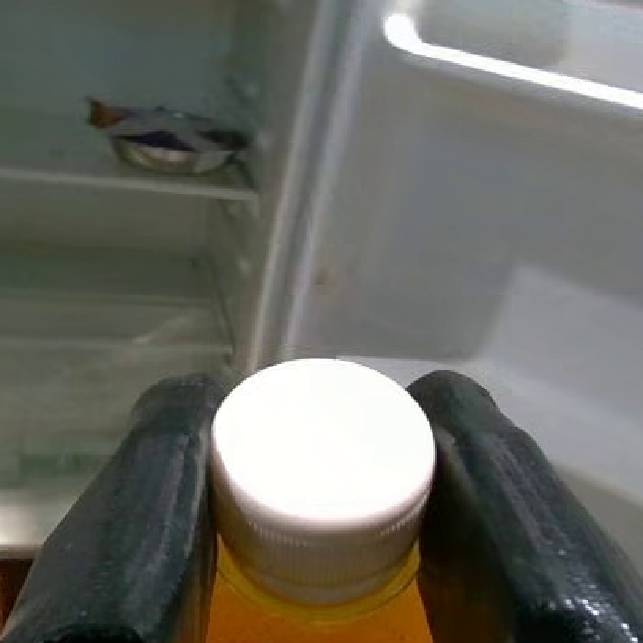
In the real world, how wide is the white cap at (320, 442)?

Approximately 0.025 m.

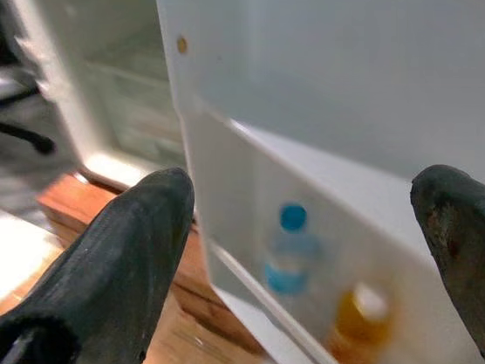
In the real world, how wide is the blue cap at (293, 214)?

Approximately 0.026 m.

